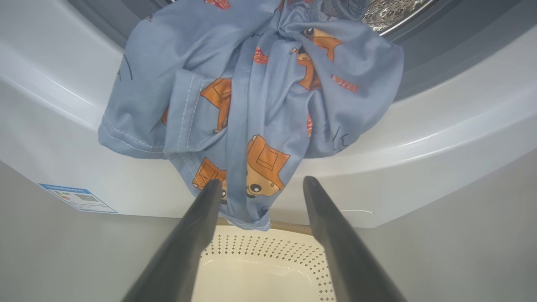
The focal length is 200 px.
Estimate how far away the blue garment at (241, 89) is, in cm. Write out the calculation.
True span ≈ 16.8 cm
Endpoints: (137, 26), (341, 149)
Apparent span = sqrt((341 - 137)^2 + (149 - 26)^2) = 238 px
Depth = focal length * true span / apparent span = 200 * 16.8 / 238 = 14.1 cm
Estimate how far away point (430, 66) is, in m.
0.155
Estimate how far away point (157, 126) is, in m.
0.148
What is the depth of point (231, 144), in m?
0.158
